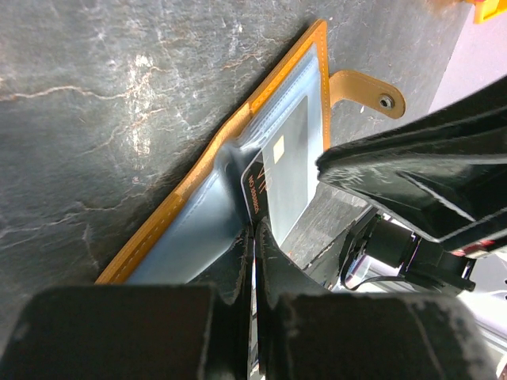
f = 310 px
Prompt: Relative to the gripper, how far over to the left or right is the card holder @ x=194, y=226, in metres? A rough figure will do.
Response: Left: 0.02 m

